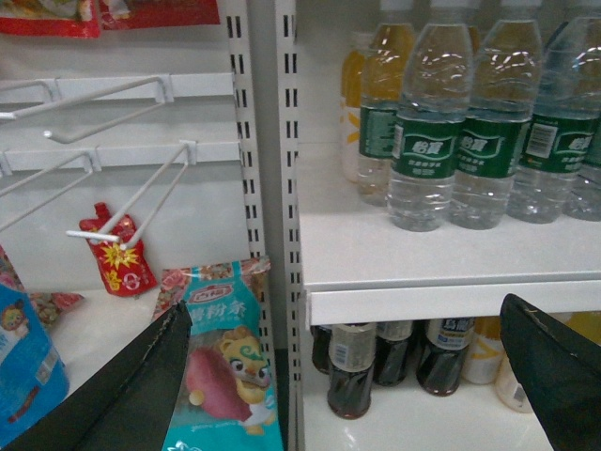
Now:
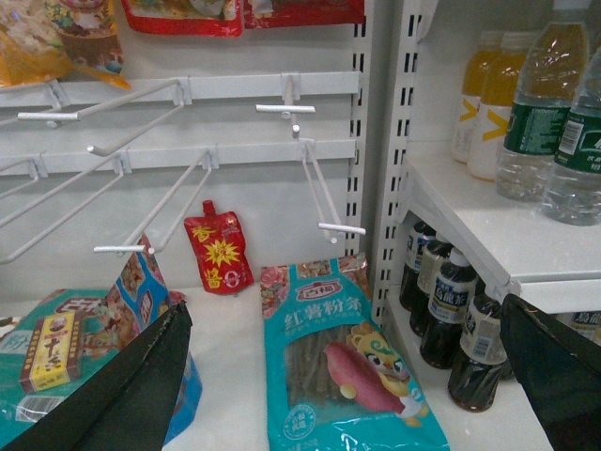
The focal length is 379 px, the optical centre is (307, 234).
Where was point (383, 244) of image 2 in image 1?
[288, 247]
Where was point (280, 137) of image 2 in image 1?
[166, 139]
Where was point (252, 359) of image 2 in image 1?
hidden
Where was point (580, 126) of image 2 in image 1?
[401, 129]
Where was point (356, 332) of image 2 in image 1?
[228, 337]
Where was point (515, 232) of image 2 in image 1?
[345, 238]
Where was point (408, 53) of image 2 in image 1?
[286, 53]
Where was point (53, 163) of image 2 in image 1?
out of view
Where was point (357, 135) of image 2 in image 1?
[246, 137]
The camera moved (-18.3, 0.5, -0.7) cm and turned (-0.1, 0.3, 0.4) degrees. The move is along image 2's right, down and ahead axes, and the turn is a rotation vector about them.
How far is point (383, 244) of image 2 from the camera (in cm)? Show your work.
Same point in image 1: (288, 247)
Lens distortion: small
Without the rotation = (288, 247) rotated by (0.1, -0.3, -0.4) degrees = (286, 246)
Parallax in x = 286 - 383 = -97 px
Pixels from centre = 286 - 307 = -21 px
Depth = (focal length × move right - pixels from centre × move ahead) / parallax = (379 × (-18.3) - (-21) × (-0.7)) / (-97) = (-6935.7 - 14.7) / (-97) = -6950.4 / (-97) = 71.7 cm
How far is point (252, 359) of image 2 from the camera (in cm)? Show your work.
Same point in image 1: hidden, so can't triangulate
Depth by eye ≈ 56.1 cm
